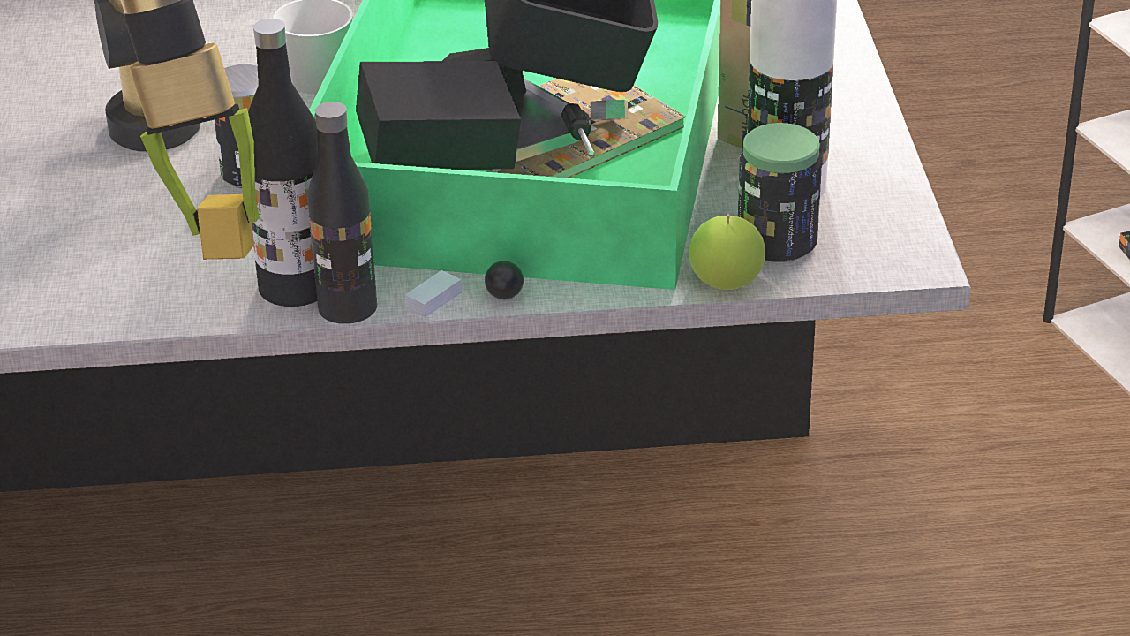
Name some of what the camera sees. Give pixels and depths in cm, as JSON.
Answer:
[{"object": "block", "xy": [224, 227], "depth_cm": 220.0}, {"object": "screwdriver", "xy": [577, 124], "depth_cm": 248.2}]

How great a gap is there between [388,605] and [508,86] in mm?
954

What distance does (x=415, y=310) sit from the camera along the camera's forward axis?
2379 mm

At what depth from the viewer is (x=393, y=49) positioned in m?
2.80

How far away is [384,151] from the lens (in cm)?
242.0

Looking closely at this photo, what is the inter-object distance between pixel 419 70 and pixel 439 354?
956 millimetres

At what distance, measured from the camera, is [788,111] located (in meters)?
2.46

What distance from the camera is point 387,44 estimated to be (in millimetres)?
2775

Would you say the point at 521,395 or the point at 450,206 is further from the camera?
the point at 521,395

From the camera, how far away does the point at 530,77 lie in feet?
9.03

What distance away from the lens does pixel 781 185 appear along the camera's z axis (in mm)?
2381

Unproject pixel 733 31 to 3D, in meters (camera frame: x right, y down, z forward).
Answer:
(0.181, -0.309, 2.547)

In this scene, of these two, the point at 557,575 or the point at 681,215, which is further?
the point at 557,575

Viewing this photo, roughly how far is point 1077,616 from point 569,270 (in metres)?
1.16

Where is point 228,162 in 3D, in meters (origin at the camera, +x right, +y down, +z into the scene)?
(-0.364, -0.168, 2.555)

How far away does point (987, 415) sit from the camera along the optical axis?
3.58 metres

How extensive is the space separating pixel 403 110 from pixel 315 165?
5.61 inches

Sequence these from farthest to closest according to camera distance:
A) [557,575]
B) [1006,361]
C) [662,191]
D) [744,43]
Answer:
[1006,361], [557,575], [744,43], [662,191]
